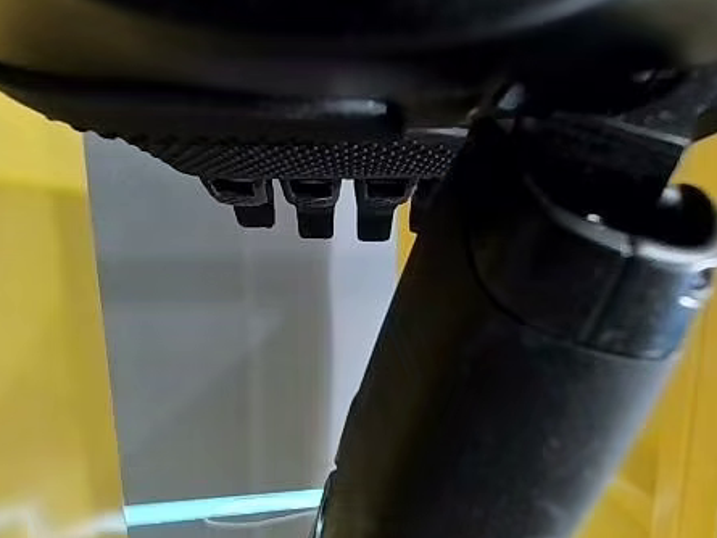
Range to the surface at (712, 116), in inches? Around 2.0 inches.
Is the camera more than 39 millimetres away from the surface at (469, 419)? Yes
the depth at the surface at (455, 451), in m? I'd say 0.066 metres.
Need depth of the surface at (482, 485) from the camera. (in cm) That's 6.7 centimetres.
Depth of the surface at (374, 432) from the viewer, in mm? It's roughly 74 millimetres from the lens.
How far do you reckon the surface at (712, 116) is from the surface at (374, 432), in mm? Roughly 58 millimetres in a straight line.
